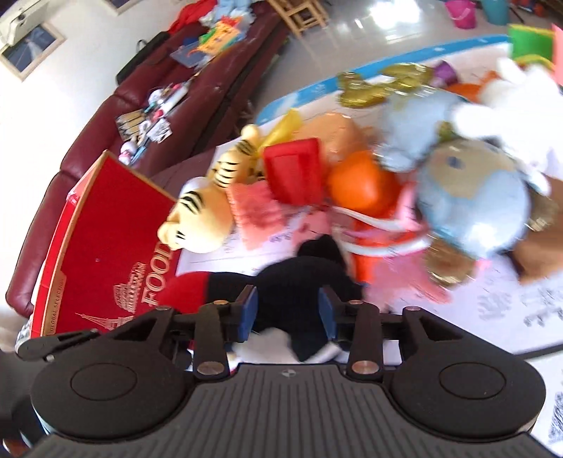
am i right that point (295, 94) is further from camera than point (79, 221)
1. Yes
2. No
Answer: 1. Yes
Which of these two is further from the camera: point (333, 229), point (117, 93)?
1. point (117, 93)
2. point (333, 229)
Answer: 1. point (117, 93)
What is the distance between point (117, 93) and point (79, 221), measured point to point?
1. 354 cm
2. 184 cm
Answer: 2. 184 cm
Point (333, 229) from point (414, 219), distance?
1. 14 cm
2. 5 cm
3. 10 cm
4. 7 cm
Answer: 3. 10 cm
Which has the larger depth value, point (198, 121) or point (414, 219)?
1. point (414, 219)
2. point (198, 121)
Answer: 2. point (198, 121)
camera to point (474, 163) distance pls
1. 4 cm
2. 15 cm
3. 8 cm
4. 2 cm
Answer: 2. 15 cm
